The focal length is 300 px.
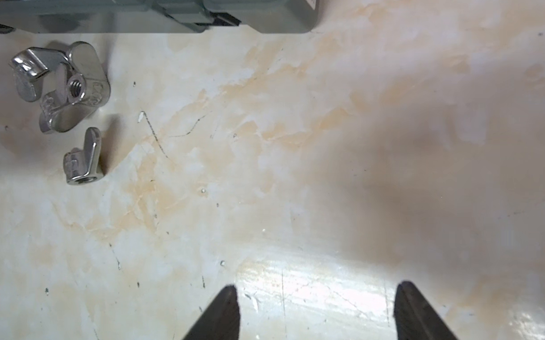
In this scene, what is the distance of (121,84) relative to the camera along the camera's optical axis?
0.216 metres

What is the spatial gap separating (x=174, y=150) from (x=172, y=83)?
39mm

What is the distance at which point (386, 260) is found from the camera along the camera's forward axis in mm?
140

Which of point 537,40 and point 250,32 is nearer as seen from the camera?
point 537,40

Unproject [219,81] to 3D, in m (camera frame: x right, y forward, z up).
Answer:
(-0.030, 0.179, 0.049)

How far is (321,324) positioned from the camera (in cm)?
15.7

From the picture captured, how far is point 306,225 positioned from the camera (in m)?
0.158

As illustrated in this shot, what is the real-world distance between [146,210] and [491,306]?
0.638 ft

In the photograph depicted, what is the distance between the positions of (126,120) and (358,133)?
15.5cm

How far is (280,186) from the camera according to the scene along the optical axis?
0.164 meters

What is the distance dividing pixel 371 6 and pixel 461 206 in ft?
0.320

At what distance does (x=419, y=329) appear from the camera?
0.074 meters

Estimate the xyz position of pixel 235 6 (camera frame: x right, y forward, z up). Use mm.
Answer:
(-14, 117, 60)

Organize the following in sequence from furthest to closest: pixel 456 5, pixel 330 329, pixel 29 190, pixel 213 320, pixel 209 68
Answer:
pixel 29 190
pixel 209 68
pixel 330 329
pixel 456 5
pixel 213 320

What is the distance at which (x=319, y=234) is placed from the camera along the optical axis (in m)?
0.155

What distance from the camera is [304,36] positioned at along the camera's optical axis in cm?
15.2

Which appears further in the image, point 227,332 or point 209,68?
point 209,68

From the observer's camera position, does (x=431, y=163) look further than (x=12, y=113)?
No

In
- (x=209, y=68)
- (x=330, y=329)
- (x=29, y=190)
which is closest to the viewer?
(x=330, y=329)

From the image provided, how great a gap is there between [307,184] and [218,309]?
79 millimetres

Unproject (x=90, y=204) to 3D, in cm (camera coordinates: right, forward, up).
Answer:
(-12.2, 23.4, -2.0)

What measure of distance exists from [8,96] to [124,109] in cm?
13.0

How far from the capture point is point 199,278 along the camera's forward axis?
192mm
